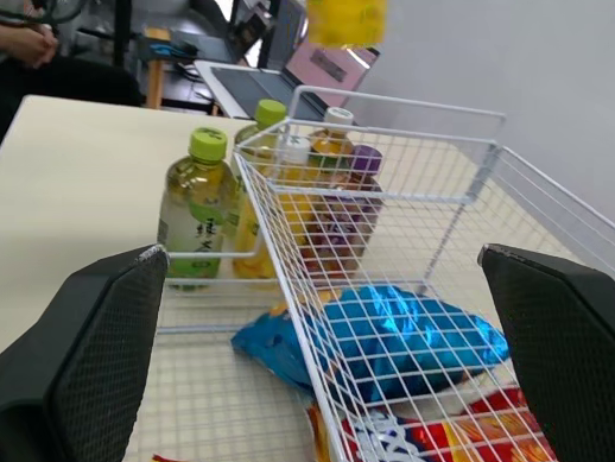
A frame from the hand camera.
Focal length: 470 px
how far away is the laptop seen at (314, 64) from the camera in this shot Approximately 126.9 cm.
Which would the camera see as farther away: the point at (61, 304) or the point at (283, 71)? The point at (283, 71).
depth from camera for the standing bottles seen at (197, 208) Approximately 37.6 cm.
